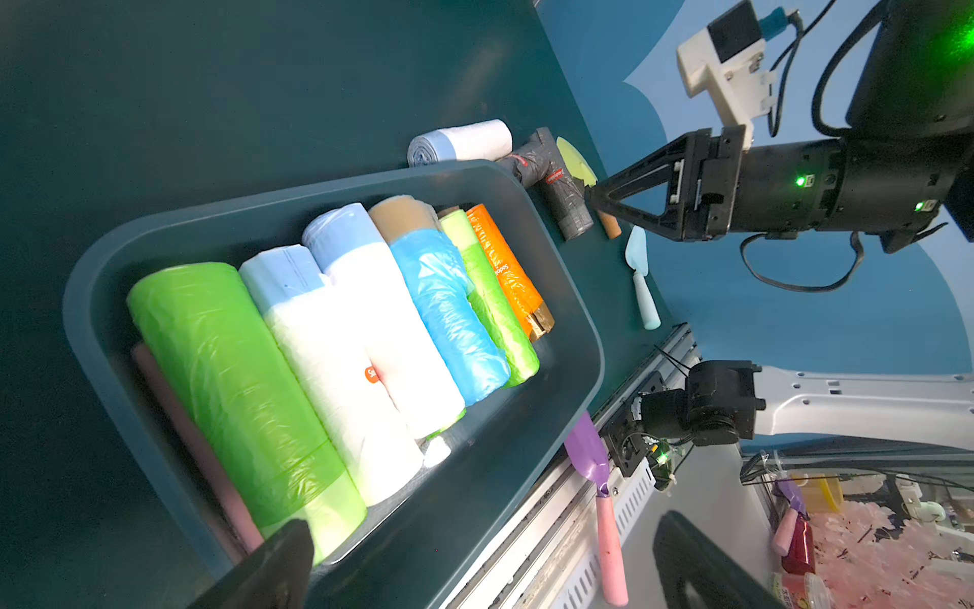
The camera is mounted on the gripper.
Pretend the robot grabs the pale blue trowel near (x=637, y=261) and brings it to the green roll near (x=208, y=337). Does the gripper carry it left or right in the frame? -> Left.
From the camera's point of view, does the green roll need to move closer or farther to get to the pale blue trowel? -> Farther.
